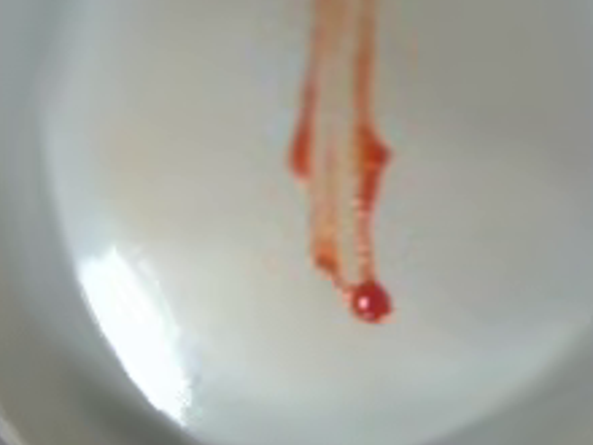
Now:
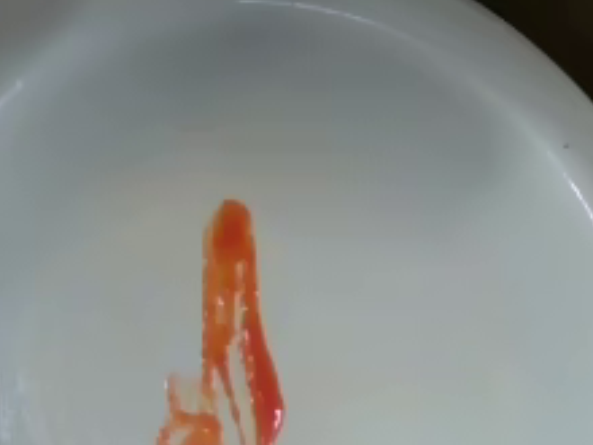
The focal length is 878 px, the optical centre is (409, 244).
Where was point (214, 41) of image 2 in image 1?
out of view
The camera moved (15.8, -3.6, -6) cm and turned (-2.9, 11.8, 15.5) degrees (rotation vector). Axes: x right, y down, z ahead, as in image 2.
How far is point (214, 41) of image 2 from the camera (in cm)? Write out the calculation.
In image 1: out of view, so can't triangulate
Depth ≈ 17.8 cm
